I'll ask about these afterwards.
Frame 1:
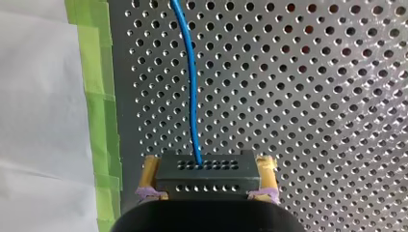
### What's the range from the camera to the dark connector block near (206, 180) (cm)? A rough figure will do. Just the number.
11

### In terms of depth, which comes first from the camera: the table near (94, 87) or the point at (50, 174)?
table near (94, 87)

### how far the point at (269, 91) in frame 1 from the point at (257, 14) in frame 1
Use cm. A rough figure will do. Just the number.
9

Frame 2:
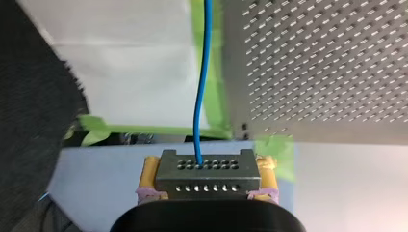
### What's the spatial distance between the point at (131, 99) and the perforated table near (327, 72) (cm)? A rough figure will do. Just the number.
34

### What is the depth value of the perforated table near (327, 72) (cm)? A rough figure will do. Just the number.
42

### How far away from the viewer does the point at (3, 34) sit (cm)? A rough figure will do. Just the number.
45

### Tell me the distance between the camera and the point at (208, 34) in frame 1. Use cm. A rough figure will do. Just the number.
30

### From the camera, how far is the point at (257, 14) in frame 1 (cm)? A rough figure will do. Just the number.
28

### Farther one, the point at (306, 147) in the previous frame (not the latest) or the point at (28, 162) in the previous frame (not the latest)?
point at (28, 162) in the previous frame (not the latest)

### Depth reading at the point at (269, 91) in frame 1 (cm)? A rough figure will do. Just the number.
33

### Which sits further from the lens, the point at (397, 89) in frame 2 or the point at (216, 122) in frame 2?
point at (216, 122) in frame 2

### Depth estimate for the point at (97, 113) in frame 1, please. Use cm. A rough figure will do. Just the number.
38

